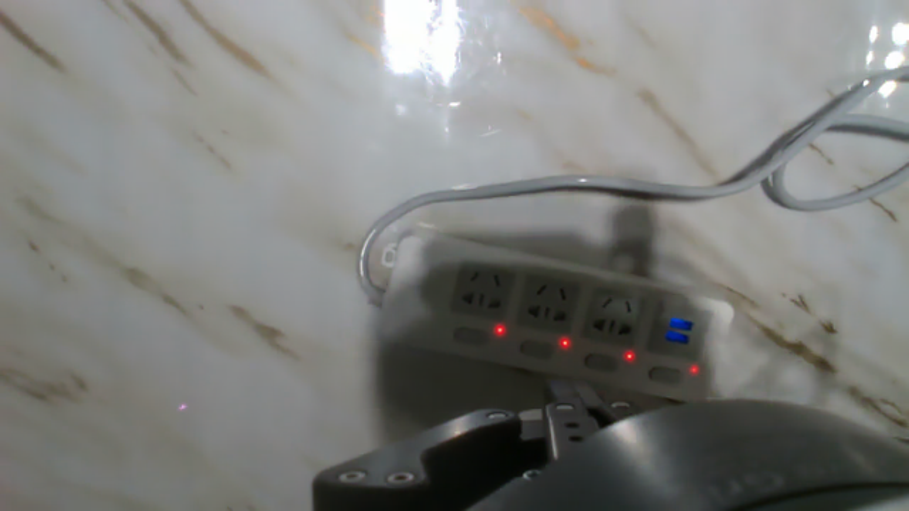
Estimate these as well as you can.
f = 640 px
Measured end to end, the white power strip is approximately 20.2 cm.
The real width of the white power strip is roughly 7.1 cm.
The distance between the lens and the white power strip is 39.6 cm.
